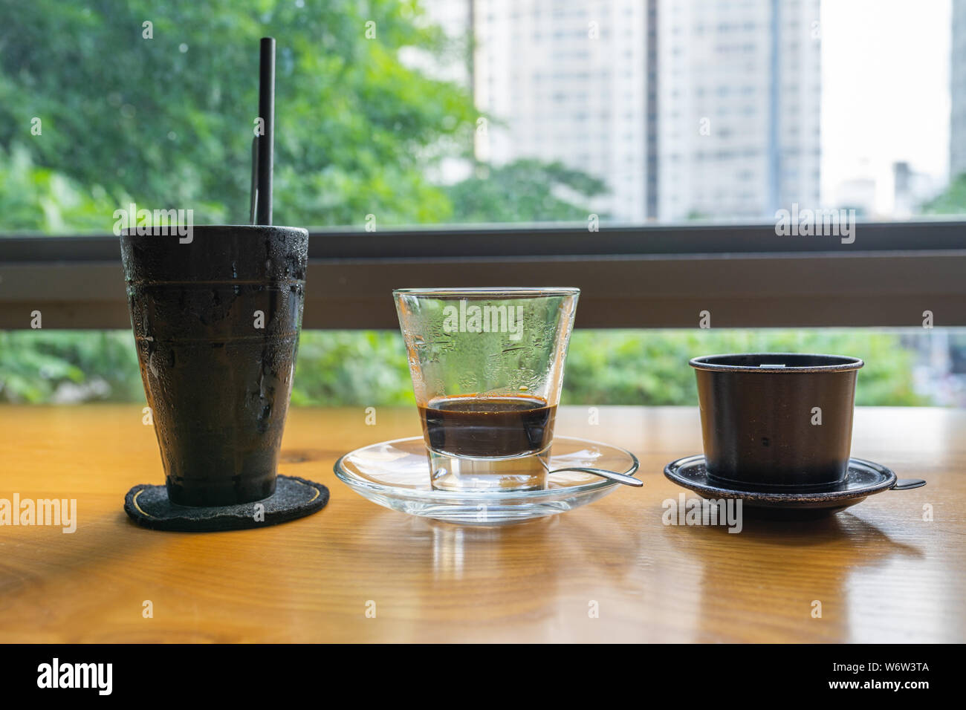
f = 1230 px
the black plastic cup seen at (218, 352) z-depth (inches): 22
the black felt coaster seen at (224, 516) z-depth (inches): 22
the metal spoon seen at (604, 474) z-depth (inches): 22
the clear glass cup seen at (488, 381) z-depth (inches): 22
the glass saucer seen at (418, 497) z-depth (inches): 21
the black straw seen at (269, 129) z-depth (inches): 23
